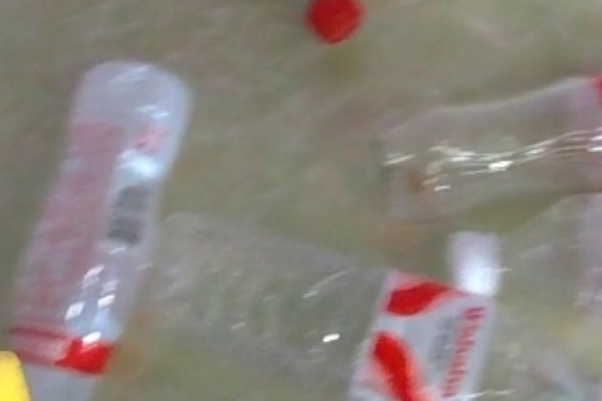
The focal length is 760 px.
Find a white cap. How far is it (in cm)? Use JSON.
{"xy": [474, 252], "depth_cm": 35.3}
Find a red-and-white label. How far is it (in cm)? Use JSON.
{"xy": [426, 344], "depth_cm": 31.2}
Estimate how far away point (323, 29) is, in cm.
41.9
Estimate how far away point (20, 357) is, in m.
0.32
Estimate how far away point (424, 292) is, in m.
0.33
